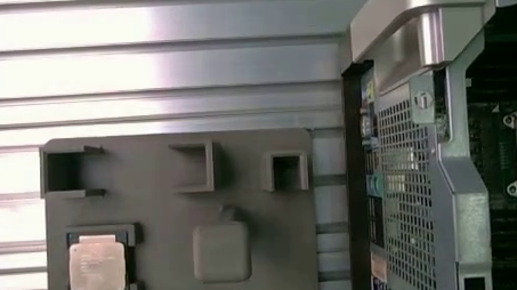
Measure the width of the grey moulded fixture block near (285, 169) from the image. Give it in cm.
roughly 3 centimeters
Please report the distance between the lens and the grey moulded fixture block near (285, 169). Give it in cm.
roughly 36 centimeters
